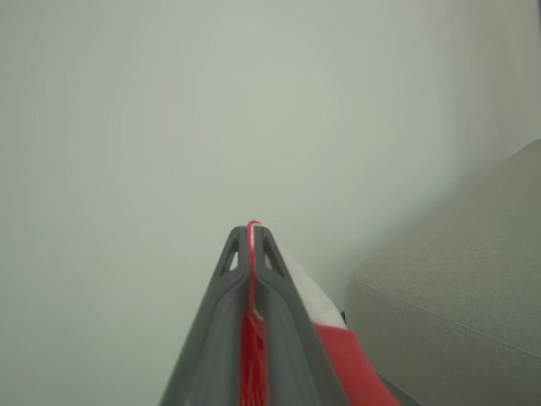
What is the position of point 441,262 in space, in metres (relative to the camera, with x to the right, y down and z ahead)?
(0.326, 0.114, 0.543)

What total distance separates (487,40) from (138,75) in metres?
1.337

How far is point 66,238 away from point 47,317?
7.05 inches

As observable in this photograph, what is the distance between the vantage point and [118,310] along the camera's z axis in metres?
0.630

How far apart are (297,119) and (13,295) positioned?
78.3 cm

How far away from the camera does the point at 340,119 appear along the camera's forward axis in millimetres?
842

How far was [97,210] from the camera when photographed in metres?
0.585

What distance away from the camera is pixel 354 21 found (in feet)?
2.639

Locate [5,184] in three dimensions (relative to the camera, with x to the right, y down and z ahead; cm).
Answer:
(-52.7, -3.7, 50.1)

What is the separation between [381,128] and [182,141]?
64.7 cm

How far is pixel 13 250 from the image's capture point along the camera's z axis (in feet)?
1.717

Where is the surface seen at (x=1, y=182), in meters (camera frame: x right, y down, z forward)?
(-0.533, -0.040, 0.498)

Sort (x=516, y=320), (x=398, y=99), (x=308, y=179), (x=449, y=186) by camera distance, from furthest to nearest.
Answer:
(x=449, y=186) > (x=398, y=99) > (x=308, y=179) > (x=516, y=320)

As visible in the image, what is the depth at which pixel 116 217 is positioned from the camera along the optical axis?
60.5cm

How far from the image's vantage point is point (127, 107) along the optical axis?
0.580 m

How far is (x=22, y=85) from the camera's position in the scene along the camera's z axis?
49.1 centimetres

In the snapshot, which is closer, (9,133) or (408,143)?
(9,133)

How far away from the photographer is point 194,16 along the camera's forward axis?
2.002ft

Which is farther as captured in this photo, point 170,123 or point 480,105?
point 480,105

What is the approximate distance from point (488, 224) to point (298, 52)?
2.003 ft

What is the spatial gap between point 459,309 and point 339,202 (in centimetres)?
47.8

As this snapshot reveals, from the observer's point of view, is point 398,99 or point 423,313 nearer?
point 423,313

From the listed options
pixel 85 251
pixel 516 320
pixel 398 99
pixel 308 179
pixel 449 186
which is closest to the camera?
pixel 516 320
